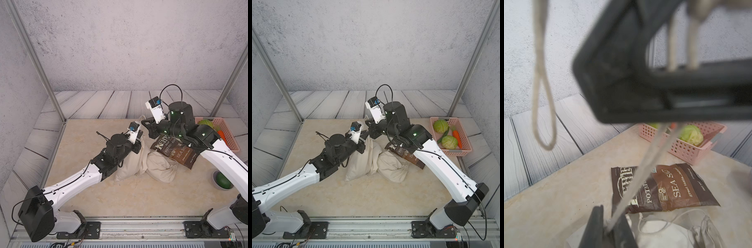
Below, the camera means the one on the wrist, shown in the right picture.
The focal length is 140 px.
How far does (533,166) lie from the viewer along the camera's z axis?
0.425 meters

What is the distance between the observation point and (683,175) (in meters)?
0.446

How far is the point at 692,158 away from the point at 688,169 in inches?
2.27

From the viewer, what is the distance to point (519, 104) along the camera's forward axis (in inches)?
14.88

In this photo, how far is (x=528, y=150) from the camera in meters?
0.404

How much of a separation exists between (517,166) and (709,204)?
563mm

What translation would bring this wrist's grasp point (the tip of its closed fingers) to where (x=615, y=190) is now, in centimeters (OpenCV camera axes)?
(-2.3, 13.6, 32.4)

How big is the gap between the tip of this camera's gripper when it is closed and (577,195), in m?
0.369

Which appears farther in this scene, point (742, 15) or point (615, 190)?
point (742, 15)

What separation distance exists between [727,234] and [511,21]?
0.722 metres

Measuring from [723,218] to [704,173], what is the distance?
5.40 inches

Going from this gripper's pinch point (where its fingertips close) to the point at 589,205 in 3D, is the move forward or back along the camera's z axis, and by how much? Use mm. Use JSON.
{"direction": "forward", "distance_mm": 286}

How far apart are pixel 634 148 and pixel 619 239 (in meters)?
0.519

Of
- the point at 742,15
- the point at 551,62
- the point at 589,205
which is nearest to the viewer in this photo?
the point at 589,205

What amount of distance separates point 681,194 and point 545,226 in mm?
373

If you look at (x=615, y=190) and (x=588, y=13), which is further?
(x=588, y=13)

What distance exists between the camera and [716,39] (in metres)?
0.587

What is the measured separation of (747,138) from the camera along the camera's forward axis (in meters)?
0.596

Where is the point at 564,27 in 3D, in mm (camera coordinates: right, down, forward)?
(-205, -289, 428)

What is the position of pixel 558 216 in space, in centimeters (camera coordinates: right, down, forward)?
(-19.3, 24.0, 34.3)

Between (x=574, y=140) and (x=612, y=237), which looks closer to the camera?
(x=612, y=237)

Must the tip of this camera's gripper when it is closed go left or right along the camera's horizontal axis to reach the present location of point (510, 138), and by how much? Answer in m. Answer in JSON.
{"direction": "left", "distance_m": 0.341}

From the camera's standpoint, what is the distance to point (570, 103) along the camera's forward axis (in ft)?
1.634

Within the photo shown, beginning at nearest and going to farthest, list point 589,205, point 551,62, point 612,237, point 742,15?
point 612,237
point 589,205
point 551,62
point 742,15

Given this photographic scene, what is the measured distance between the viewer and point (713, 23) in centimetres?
57.6

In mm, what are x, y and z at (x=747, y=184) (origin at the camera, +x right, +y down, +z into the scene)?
(351, 170, 479)

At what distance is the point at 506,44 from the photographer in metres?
0.324
